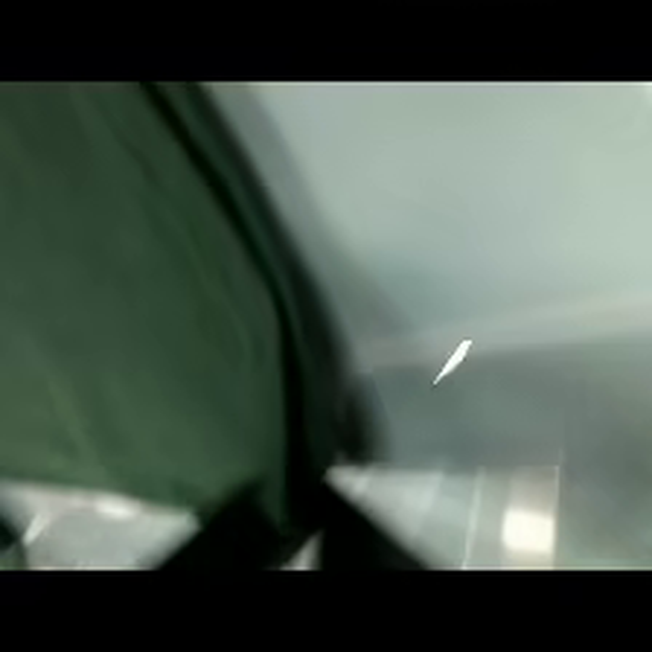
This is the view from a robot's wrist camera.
Let me know the depth of point (650, 426). Maybe 4.8in.
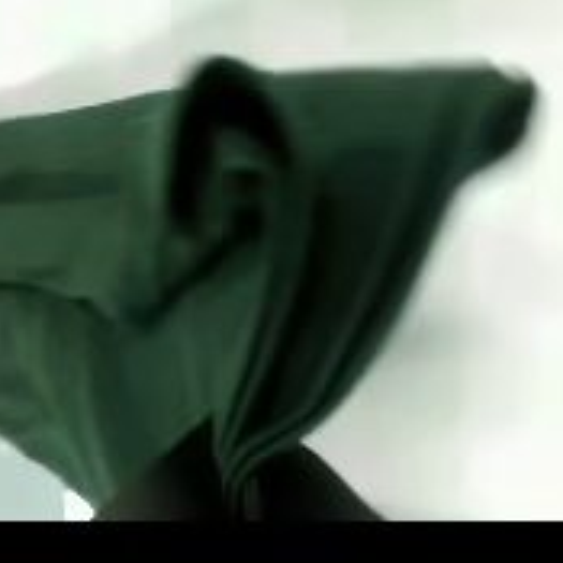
Let me know the depth of point (46, 110). Maybe 14.3in.
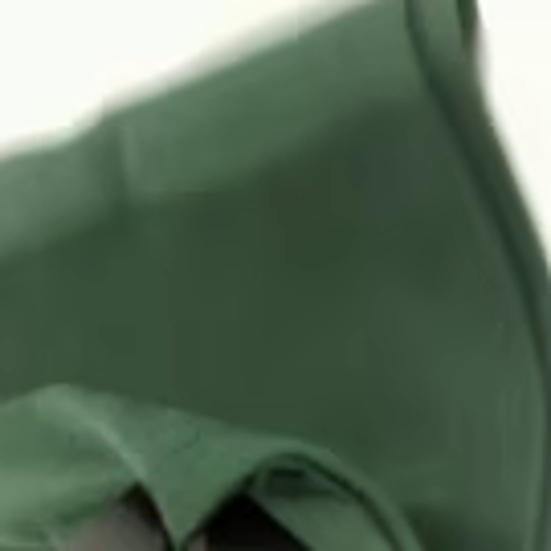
Let me know the depth of point (153, 34). Maybe 9.5in.
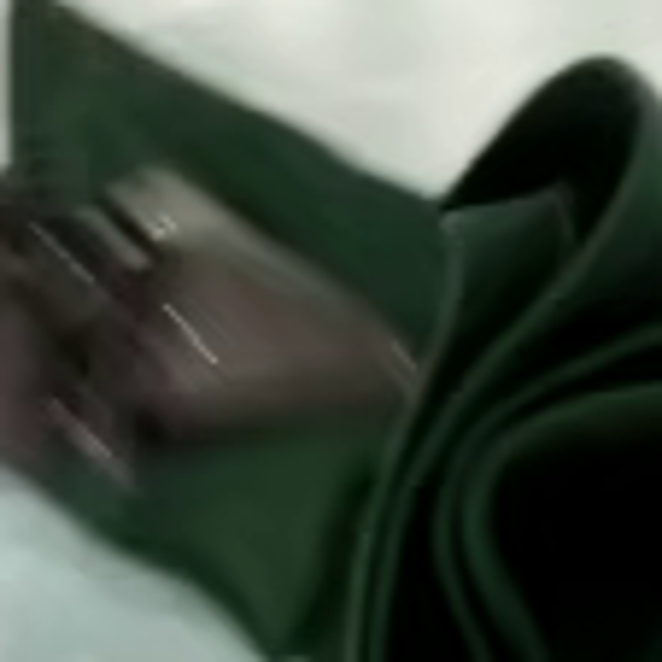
Let me know the depth of point (14, 629). Maybe 23.5in.
